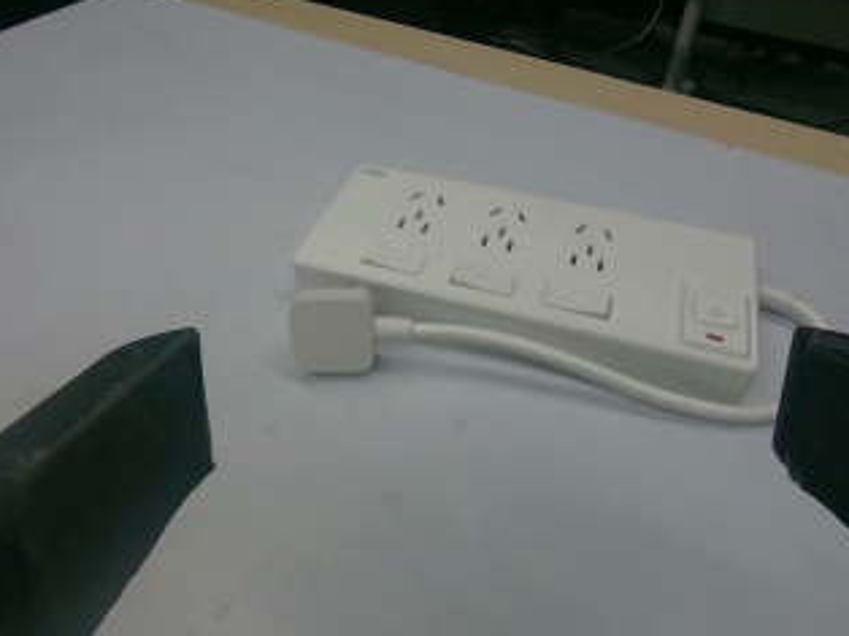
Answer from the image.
spatial distance the white plug at column 328, row 328 to the white power strip at column 531, row 274: 10 centimetres
required jaw opening for the white plug at column 328, row 328: 4 centimetres
camera-to-white plug at column 328, row 328 distance: 25 centimetres
